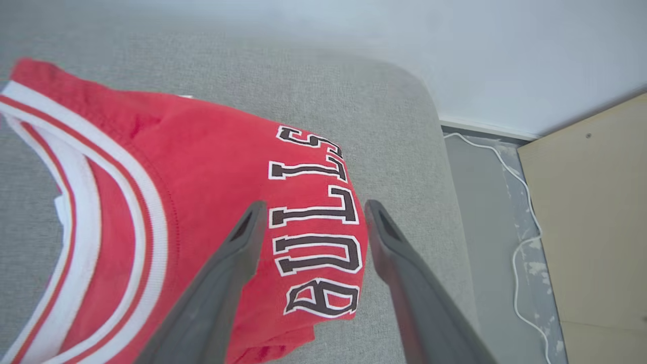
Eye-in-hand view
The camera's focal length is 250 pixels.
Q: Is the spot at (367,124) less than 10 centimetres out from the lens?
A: No.
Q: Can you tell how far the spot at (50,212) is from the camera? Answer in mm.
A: Approximately 171 millimetres.
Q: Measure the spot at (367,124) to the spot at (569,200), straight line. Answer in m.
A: Approximately 0.951 metres.
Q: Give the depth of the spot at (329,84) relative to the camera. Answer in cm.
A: Approximately 31.4 centimetres.
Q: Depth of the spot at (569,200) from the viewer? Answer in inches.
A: Approximately 32.1 inches.
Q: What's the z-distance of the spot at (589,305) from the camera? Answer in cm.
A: Approximately 73.7 centimetres.
